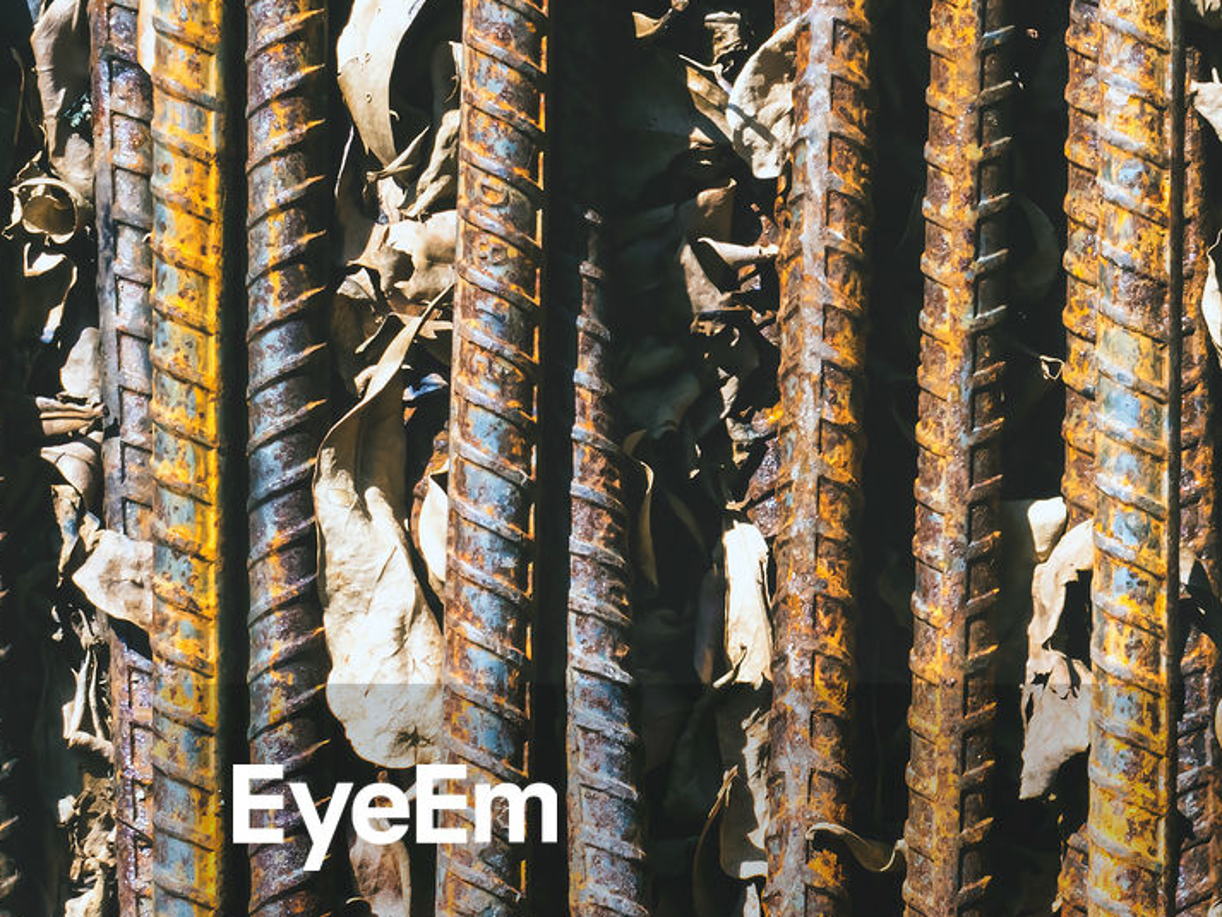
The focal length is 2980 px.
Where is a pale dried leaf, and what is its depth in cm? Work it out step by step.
Location: (376, 578)
Endpoints: (389, 763), (401, 328)
Size in the image = √((401 − 389)² + (763 − 328)²) = 435 px
Real size ≈ 8.1 cm
Distance = focal length × real size ÷ size in the image = 2980 × 8.1 ÷ 435 = 55.5 cm
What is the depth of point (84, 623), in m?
0.575
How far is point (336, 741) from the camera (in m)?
0.561
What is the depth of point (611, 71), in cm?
56.2
